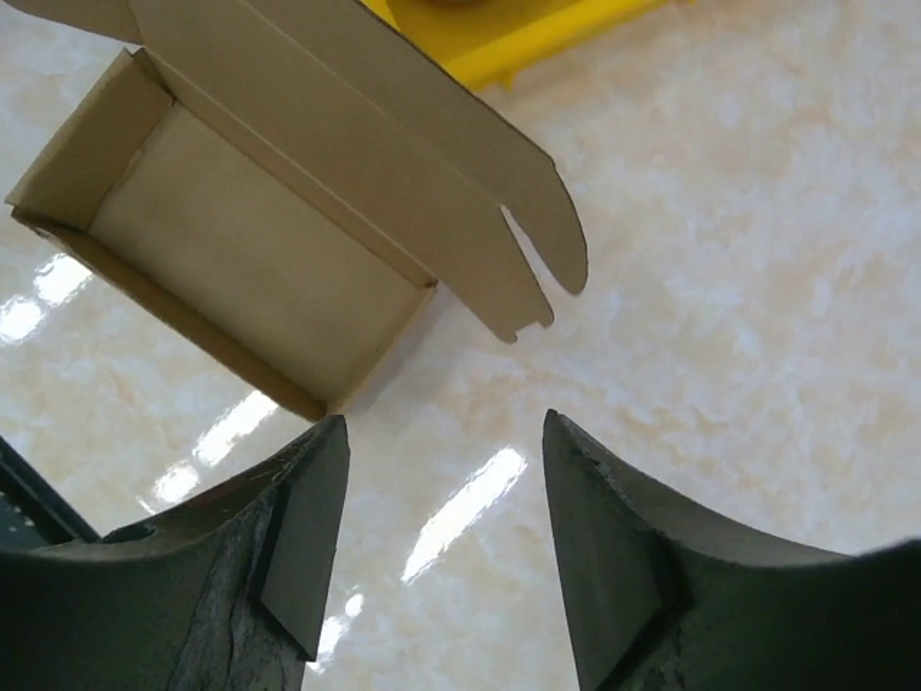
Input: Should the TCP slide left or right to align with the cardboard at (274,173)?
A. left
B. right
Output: A
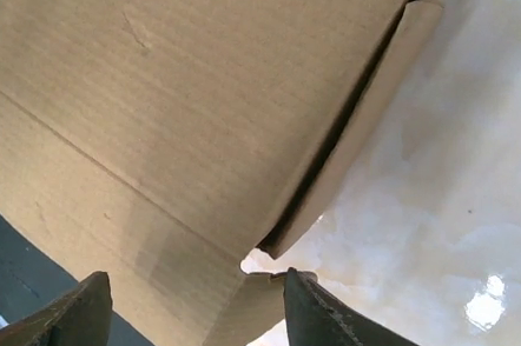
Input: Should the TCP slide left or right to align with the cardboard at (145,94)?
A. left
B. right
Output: A
